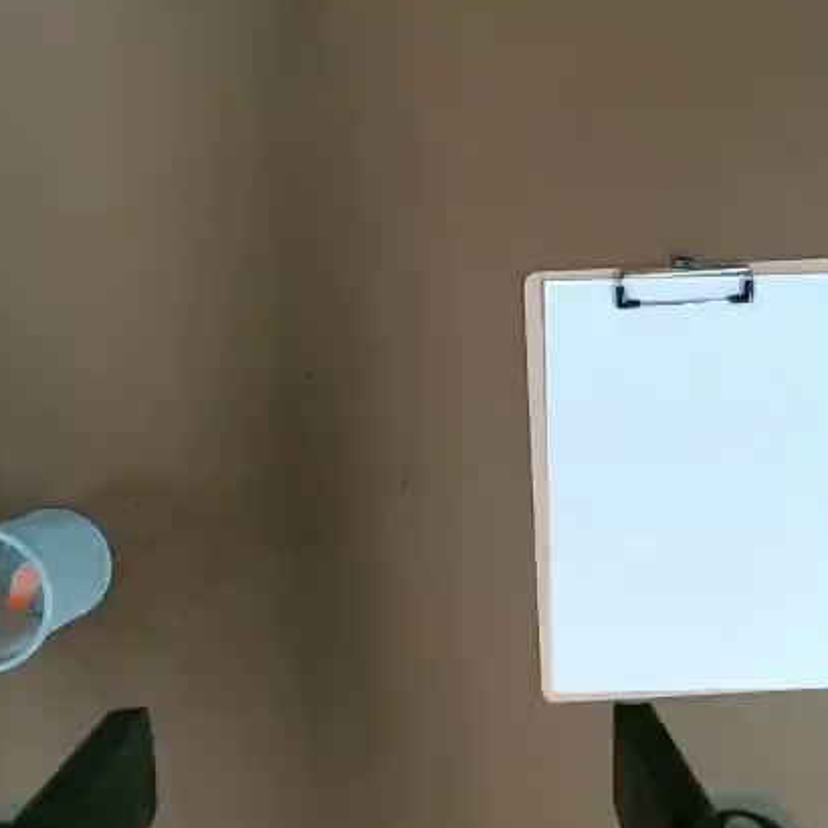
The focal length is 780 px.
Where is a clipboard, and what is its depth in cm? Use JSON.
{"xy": [687, 382], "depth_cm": 55.9}
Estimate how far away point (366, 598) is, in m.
0.569
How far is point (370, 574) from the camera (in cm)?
56.8
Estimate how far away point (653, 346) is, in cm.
55.8
